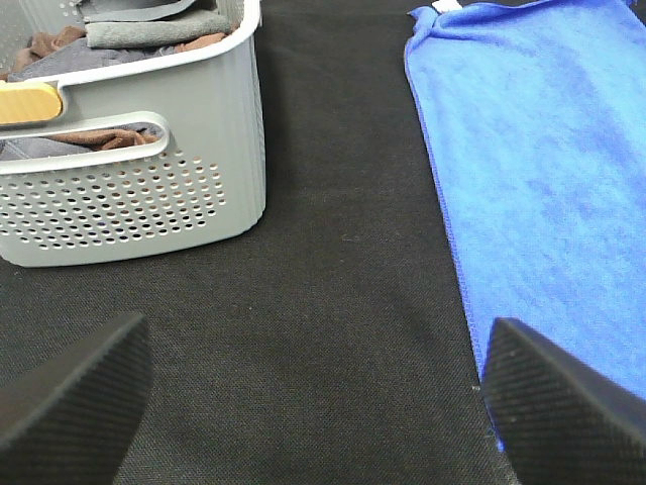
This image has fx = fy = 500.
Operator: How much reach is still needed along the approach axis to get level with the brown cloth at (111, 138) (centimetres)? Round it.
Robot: Something like 36 cm.
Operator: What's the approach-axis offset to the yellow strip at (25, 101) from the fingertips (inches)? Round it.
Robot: The yellow strip at (25, 101) is 7 in ahead.
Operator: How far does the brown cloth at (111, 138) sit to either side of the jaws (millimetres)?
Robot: I'd say 187 mm to the left.
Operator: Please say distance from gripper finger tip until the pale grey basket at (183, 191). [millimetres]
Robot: approx 289 mm
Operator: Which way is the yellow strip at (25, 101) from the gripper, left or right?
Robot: Easy: left.
